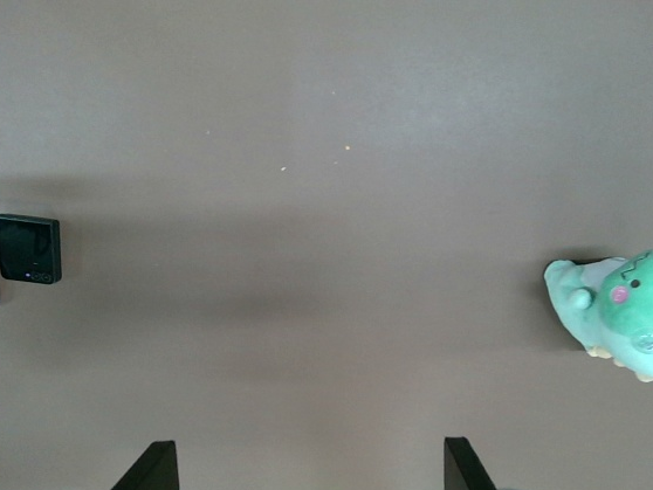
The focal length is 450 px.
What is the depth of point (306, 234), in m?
0.566
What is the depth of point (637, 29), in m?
0.489
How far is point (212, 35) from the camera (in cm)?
50.5
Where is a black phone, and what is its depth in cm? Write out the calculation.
Position in the image: (27, 239)
Edges: (28, 216), (28, 281)
Apparent size = 281 - 216 = 65 px
Actual size ≈ 8.6 cm
Distance = focal length · actual size / apparent size = 450 · 8.6 / 65 = 59.5 cm
